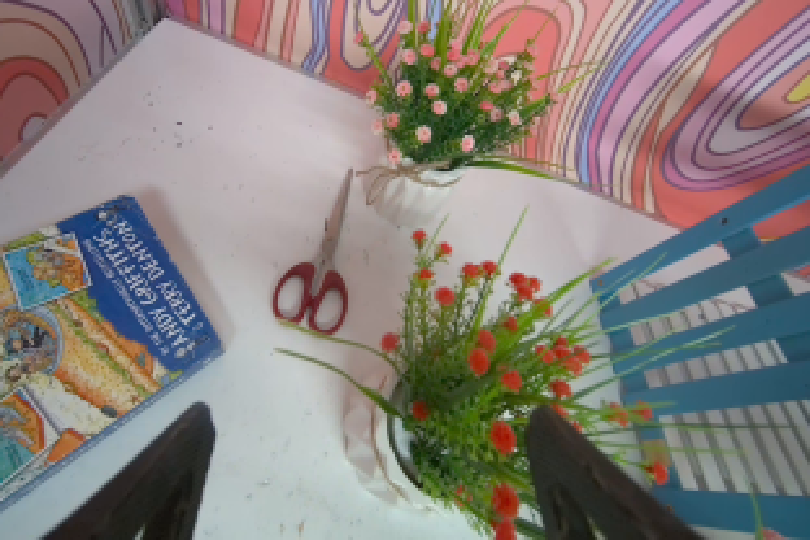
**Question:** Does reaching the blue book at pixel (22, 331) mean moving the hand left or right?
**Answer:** Left

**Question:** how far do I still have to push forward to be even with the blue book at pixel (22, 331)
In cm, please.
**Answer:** 9.9 cm

